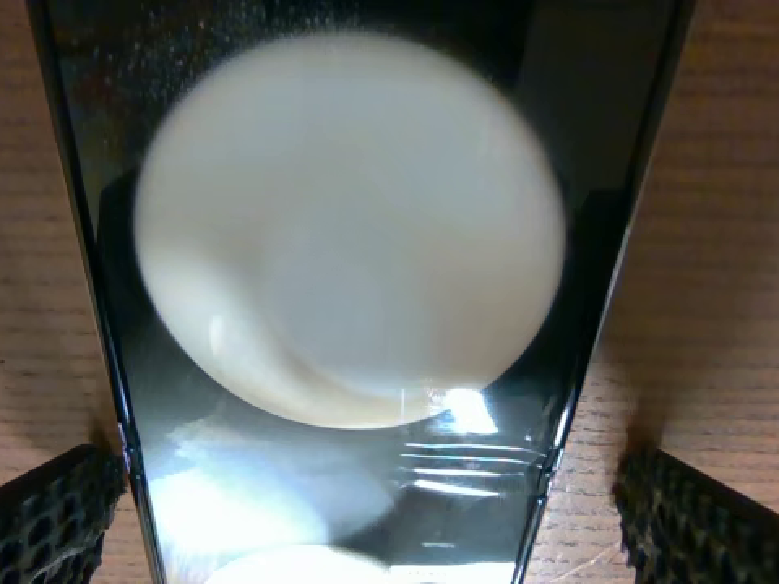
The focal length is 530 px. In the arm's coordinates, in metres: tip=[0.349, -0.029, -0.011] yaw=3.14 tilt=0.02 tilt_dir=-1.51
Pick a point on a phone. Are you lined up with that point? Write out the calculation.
Phone: pixel (409, 495)
Spot straight below the gripper: (366, 479)
Offset right in the image ~ 0.007 m
Offset up in the image ~ 0.001 m
Image right, in the arm's axes = (cos(yaw), sin(yaw)) = (cos(3.14), sin(3.14)) = (-1.000, 0.002)
Image up, in the arm's axes = (-sin(yaw), cos(yaw)) = (-0.002, -1.000)
Move = offset right * image right + offset up * image up = 0.007 * (-1.000, 0.002) + 0.001 * (-0.002, -1.000) = (-0.007, -0.001) m
New position = tip + move = (0.349, -0.029) + (-0.007, -0.001) = (0.342, -0.030) m
Distance to move = sqrt((-0.007)**2 + (-0.001)**2) = 0.007 m
Lined up (within 0.02 m)? 0.007 < 0.02, so yes
